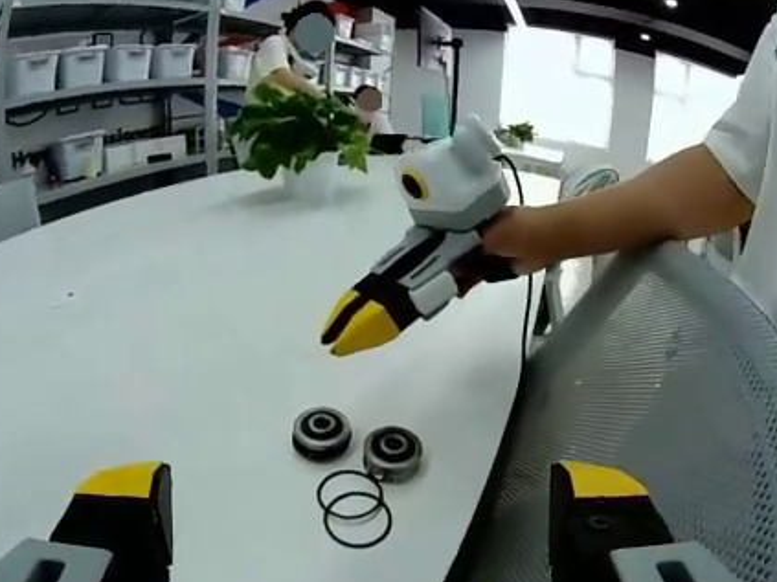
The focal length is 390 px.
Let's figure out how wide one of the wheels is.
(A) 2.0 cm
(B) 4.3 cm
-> (B) 4.3 cm
